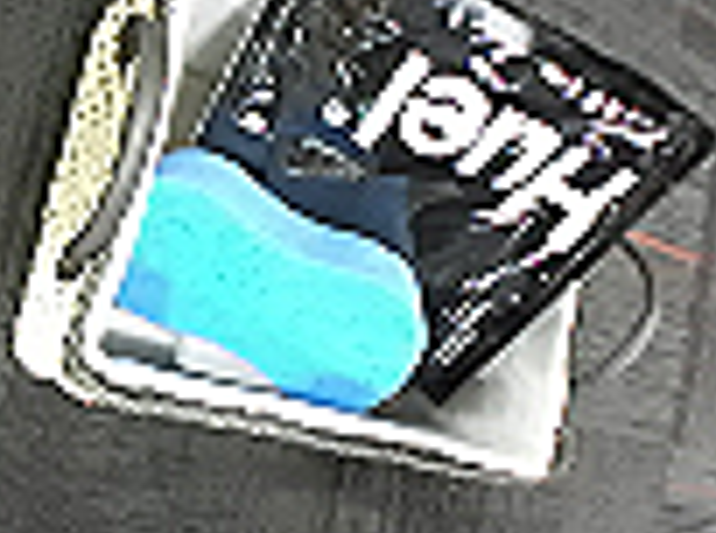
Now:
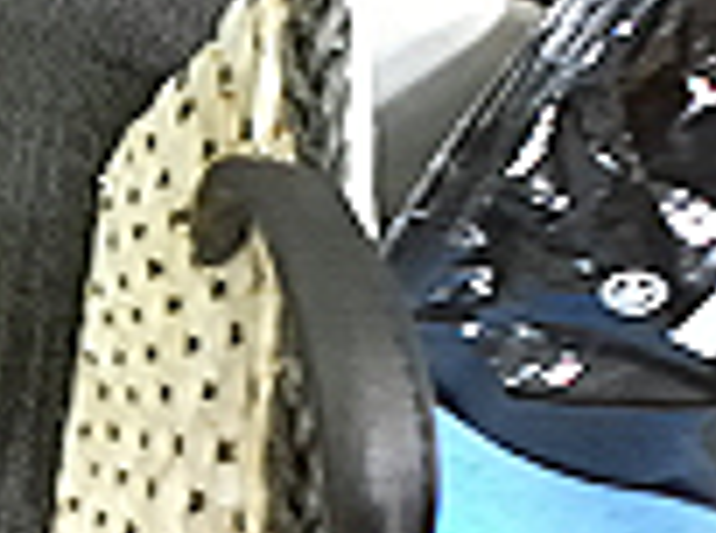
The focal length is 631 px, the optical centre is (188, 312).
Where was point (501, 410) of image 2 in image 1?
[288, 180]
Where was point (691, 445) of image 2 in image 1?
[379, 206]
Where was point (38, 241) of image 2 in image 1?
[53, 73]
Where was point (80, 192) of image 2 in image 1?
[80, 48]
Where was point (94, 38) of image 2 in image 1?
out of view
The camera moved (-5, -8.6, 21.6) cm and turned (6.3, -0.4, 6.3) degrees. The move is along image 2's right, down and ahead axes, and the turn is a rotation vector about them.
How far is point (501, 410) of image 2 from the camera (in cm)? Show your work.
Same point in image 1: (288, 180)
Lens distortion: small
With the camera's turn undone = (288, 180) rotated by (-6.3, 0.4, -6.3) degrees = (280, 241)
Disparity in x = 280 - 501 = -221 px
Pixels from centre = 280 - 188 = 92 px
Depth = (focal length × move right - pixels from centre × move ahead) / disparity = (631 × (-5) - 92 × 21.6) / (-221) = (-3155 - 1987.2) / (-221) = -5142.2 / (-221) = 23.3 cm
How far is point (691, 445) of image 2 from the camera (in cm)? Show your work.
Same point in image 1: (379, 206)
Lens distortion: small
With the camera's turn undone = (379, 206) rotated by (-6.3, 0.4, -6.3) degrees = (372, 256)
Disparity in x = 372 - 691 = -319 px
Pixels from centre = 372 - 188 = 184 px
Depth = (focal length × move right - pixels from centre × move ahead) / disparity = (631 × (-5) - 184 × 21.6) / (-319) = (-3155 - 3974.4) / (-319) = -7129.4 / (-319) = 22.3 cm
